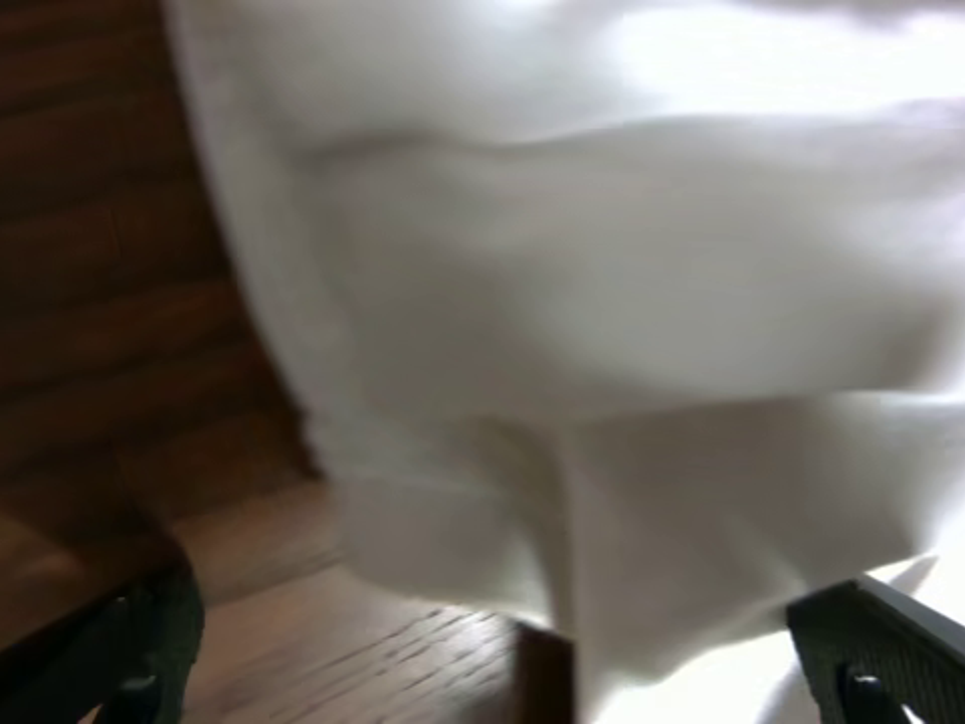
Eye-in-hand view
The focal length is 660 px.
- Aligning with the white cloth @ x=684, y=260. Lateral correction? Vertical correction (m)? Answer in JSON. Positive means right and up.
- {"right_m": 0.031, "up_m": 0.041}
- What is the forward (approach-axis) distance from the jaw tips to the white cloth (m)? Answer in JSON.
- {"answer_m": 0.032}
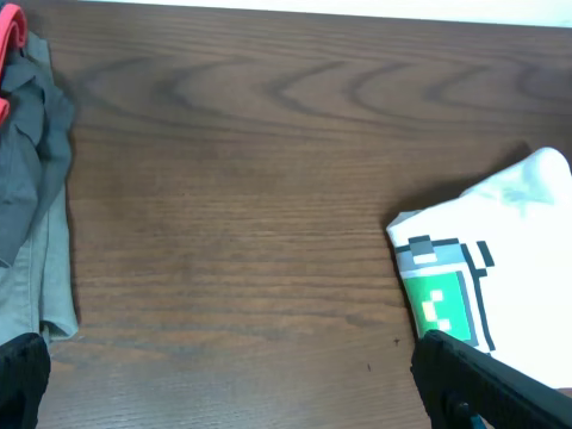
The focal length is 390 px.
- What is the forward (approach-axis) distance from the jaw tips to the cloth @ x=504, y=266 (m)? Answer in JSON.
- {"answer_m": 0.225}
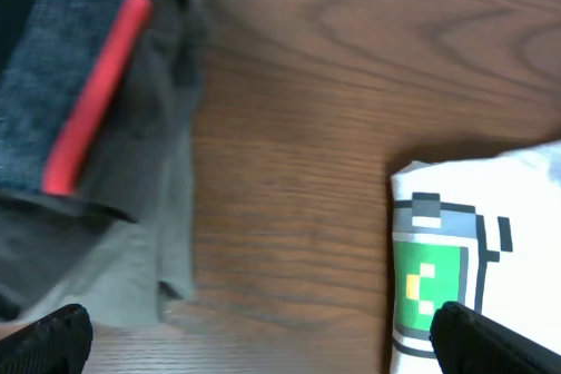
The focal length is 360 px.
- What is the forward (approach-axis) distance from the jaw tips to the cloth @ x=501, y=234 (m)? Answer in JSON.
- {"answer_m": 0.187}
